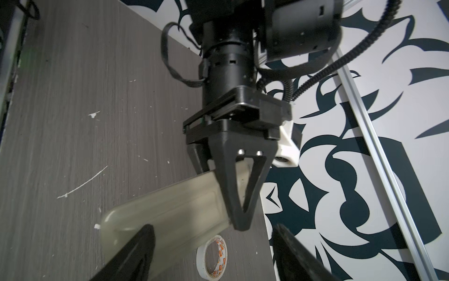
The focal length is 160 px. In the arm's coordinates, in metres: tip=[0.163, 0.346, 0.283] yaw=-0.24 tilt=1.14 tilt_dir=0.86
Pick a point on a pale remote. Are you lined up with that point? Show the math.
Pale remote: at (170, 206)
Where the gripper would land if lowered vertically: (186, 232)
Gap right in the image ≈ -0.014 m
Gap up in the image ≈ 0.015 m
Image right, in the arm's axes = (cos(yaw), sin(yaw)) = (cos(-0.24), sin(-0.24)) = (0.971, -0.238)
Image up, in the arm's axes = (-sin(yaw), cos(yaw)) = (0.238, 0.971)
Move = gap right × image right + gap up × image up = -0.014 × (0.971, -0.238) + 0.015 × (0.238, 0.971) = (-0.010, 0.018) m
Target = tip + move = (0.163, 0.346) + (-0.010, 0.018) = (0.153, 0.364) m
Length of the move = √((-0.010)² + 0.018²) = 0.021 m
Lined up (within 0.02 m)? 0.021 ≥ 0.02, so no
